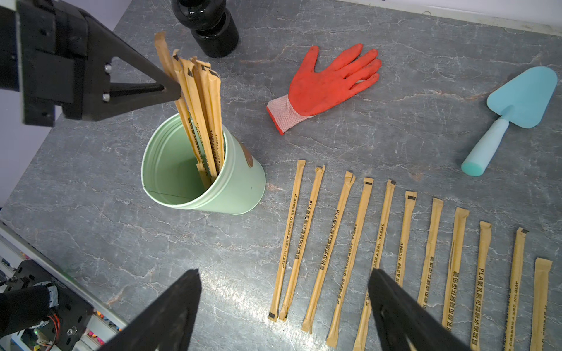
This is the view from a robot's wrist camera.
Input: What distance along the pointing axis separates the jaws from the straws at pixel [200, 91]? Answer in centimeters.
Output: 12.1 cm.
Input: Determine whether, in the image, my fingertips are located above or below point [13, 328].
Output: Above.
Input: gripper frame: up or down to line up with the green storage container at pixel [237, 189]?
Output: Down.
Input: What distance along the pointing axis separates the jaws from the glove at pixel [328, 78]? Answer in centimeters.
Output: 34.3 cm.
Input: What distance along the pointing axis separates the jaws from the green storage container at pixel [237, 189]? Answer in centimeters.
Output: 14.7 cm.
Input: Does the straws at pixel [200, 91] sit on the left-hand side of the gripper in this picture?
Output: Yes.
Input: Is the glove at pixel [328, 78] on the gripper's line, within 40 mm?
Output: No.
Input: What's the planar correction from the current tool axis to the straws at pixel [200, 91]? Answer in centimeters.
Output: 7.3 cm to the left, 6.8 cm up.
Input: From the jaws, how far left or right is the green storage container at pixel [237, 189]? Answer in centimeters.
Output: 5.7 cm to the left.
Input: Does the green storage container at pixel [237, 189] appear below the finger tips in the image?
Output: No.
